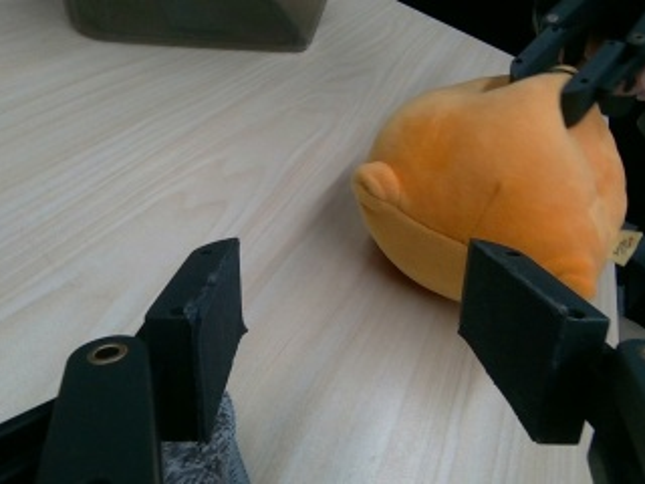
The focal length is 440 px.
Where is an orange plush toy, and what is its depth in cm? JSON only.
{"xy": [478, 172], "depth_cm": 18.2}
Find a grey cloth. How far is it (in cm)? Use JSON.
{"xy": [200, 462], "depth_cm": 13.9}
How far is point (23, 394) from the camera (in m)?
0.157
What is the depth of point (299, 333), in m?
0.203
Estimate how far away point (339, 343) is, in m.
0.206
